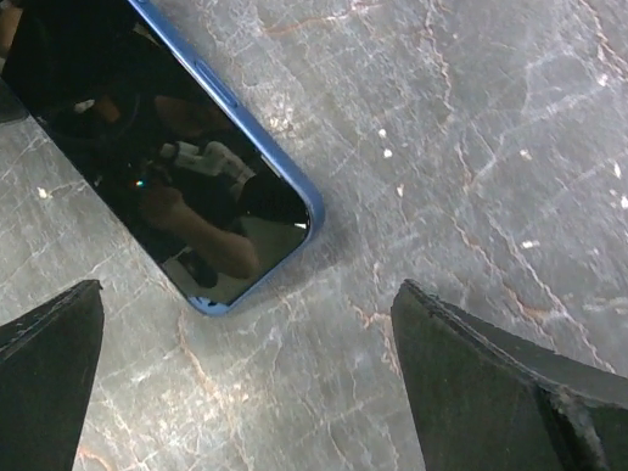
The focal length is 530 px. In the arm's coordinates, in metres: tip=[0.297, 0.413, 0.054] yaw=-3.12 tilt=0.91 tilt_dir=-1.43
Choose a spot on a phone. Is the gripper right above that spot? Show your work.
Phone: at (181, 162)
Going straight down, the gripper lands at: (256, 284)
Error right in the picture ≈ -0.022 m
Error up in the picture ≈ 0.037 m
Picture right, in the arm's axes = (cos(yaw), sin(yaw)) = (cos(-3.12), sin(-3.12)) = (-1.000, -0.022)
Picture up, in the arm's axes = (-sin(yaw), cos(yaw)) = (0.022, -1.000)
Move = error right × picture right + error up × picture up = -0.022 × (-1.000, -0.022) + 0.037 × (0.022, -1.000) = (0.023, -0.037) m
Goal = tip + move = (0.297, 0.413) + (0.023, -0.037) = (0.320, 0.376) m
Length of the move = √(0.023² + (-0.037)²) = 0.044 m
Lined up (within 0.02 m)? 0.044 ≥ 0.02, so no
